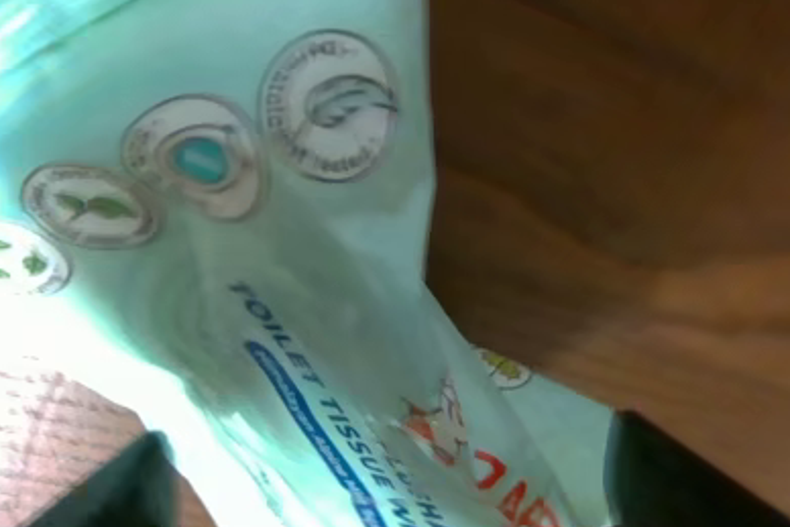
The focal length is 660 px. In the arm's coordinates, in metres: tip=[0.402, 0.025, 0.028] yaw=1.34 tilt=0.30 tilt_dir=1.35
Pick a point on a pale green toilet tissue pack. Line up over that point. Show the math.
Pale green toilet tissue pack: pixel (125, 171)
Where the gripper would land: (363, 454)
Offset right in the picture ≈ -0.029 m
Offset up in the picture ≈ 0.040 m
Picture right, in the arm's axes = (cos(yaw), sin(yaw)) = (cos(1.34), sin(1.34)) = (0.229, 0.973)
Picture up, in the arm's axes = (-sin(yaw), cos(yaw)) = (-0.973, 0.229)
Move = offset right × picture right + offset up × picture up = -0.029 × (0.229, 0.973) + 0.040 × (-0.973, 0.229) = (-0.046, -0.019) m
Goal = tip + move = (0.402, 0.025) + (-0.046, -0.019) = (0.356, 0.006) m
Distance to move = √((-0.046)² + (-0.019)²) = 0.050 m
Lined up to begin with (within 0.02 m)? 0.050 ≥ 0.02, so no
